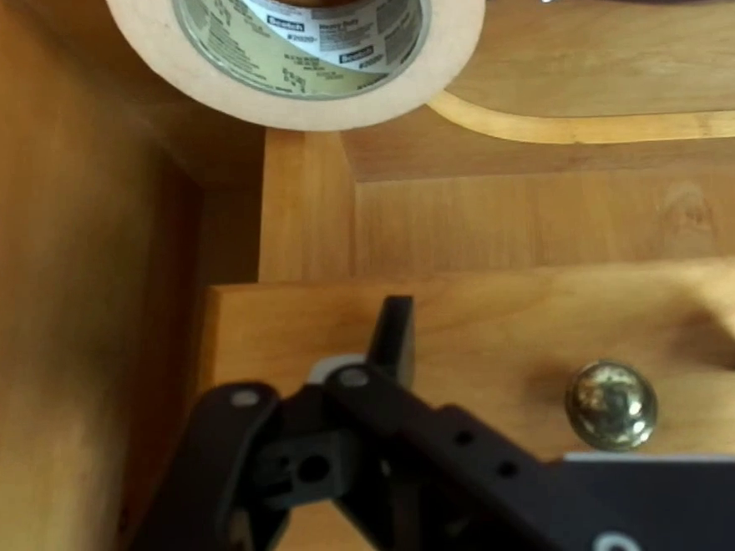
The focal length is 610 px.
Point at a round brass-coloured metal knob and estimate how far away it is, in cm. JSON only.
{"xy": [611, 406], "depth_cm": 14.9}
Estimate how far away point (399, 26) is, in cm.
23.0
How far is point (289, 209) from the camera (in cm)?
26.1
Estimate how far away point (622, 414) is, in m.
0.15
